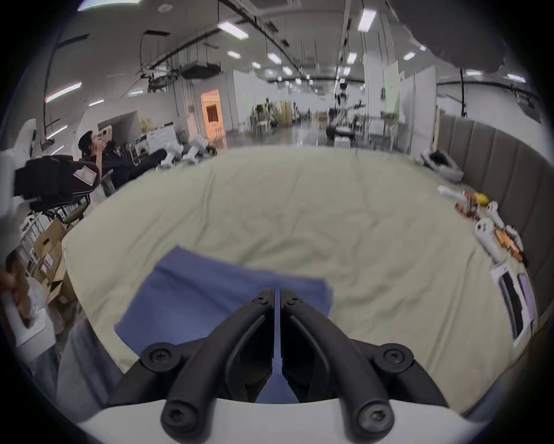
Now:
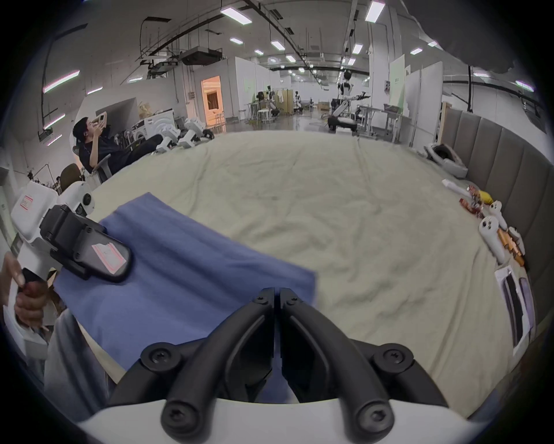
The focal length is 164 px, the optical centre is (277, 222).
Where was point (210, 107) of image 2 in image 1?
[210, 120]
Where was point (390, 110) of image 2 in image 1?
[386, 117]
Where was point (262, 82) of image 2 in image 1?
[260, 95]
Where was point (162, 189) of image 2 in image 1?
[172, 206]
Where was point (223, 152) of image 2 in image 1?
[227, 169]
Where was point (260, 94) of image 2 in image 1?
[259, 106]
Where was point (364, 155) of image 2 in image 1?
[362, 167]
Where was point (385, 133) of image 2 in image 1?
[383, 140]
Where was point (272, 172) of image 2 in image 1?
[276, 189]
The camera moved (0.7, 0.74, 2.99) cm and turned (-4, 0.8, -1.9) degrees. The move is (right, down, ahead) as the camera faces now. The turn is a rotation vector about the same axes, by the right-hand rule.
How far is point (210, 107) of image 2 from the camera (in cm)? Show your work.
Same point in image 1: (210, 120)
Lens distortion: too large to triangulate
Depth ≈ 563.6 cm
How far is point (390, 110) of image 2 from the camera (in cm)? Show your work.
Same point in image 1: (386, 117)
Lens distortion: too large to triangulate
Depth ≈ 236.2 cm
